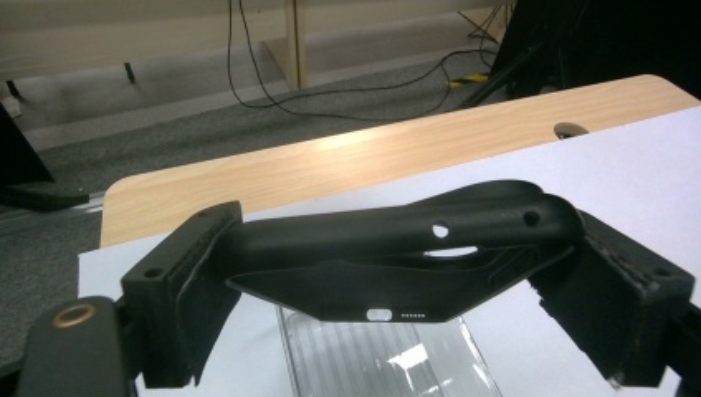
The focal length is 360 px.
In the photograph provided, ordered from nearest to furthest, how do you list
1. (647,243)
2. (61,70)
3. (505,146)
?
(647,243), (505,146), (61,70)

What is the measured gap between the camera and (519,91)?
1579 mm

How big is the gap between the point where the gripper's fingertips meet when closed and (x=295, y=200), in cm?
26.5

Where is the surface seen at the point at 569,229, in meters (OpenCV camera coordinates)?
(0.046, 0.006, 0.075)

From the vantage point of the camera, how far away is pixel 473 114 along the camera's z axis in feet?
1.565

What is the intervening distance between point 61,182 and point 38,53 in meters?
0.424

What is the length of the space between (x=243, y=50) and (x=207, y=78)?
274 mm

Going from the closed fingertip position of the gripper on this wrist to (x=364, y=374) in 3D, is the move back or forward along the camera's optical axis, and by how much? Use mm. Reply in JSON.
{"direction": "forward", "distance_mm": 139}

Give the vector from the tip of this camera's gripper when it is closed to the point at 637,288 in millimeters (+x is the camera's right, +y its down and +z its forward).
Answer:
(42, 9, -50)

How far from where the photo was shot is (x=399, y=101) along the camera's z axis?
1.645 metres

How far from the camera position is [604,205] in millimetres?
364

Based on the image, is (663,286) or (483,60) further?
(483,60)

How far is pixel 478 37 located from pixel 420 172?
1.965 meters

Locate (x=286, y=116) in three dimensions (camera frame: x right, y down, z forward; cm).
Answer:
(-27.6, -35.0, 153.6)

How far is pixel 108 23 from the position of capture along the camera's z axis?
110.6 centimetres

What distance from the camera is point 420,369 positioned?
25.4cm

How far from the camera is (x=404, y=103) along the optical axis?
5.387 ft

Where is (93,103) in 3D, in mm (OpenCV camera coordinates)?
(-1099, -405, 1516)

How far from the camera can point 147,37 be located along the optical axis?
1.178m

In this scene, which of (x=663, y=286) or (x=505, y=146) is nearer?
(x=663, y=286)

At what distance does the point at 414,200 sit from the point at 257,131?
1.236 metres

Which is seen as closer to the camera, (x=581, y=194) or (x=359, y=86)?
(x=581, y=194)

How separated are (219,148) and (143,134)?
1.036 ft

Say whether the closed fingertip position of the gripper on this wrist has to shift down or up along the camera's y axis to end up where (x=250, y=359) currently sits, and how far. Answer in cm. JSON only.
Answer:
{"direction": "down", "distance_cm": 10.9}

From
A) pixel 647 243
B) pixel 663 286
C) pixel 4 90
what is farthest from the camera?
pixel 4 90

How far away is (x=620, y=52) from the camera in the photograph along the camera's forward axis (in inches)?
46.48

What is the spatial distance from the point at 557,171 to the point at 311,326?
1.015ft
